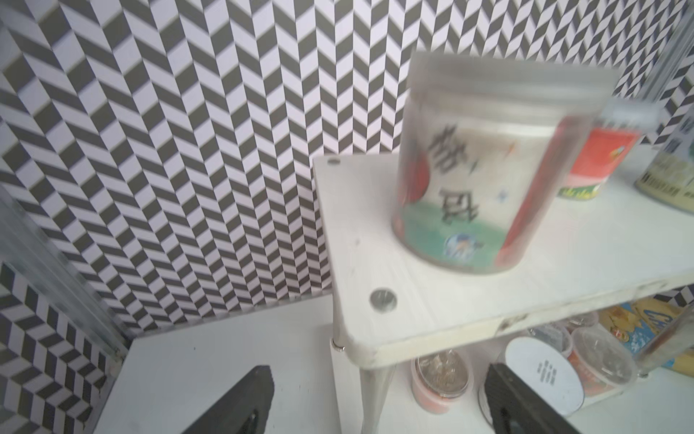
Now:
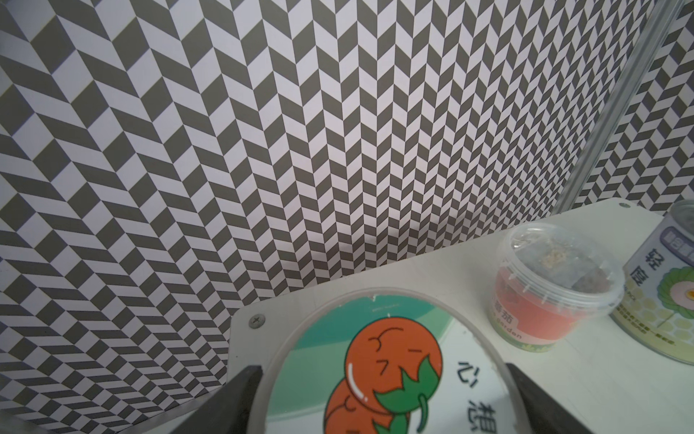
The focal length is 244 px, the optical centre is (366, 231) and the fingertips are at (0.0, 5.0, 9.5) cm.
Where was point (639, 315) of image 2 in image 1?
[669, 180]
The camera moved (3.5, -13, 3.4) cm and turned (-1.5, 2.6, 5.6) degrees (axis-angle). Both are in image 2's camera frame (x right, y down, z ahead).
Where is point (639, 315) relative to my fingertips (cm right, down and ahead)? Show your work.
Same point in image 1: (669, 180)
Lens distortion: small
Without the rotation = (669, 180) rotated by (1.5, -2.6, -5.6) degrees = (638, 149)
Shift in y = 149 - 315 = -166 px
Pixels from centre = 149 - 231 = -82 px
Depth = (focal length * move down - pixels from centre * move ahead) / shift = (244 * (-13) - (-82) * 3.4) / (-166) = (-3172 - (-278.8)) / (-166) = -2893.2 / (-166) = 17.4 cm
Right of the camera ~ 19.6 cm
Down from the camera ~ 5.6 cm
Offset = (right, down, depth) - fingertips = (19.6, 5.6, 17.4) - (0.0, 5.0, 9.5) = (19.6, 0.6, 7.9) cm
Between the fingers? no
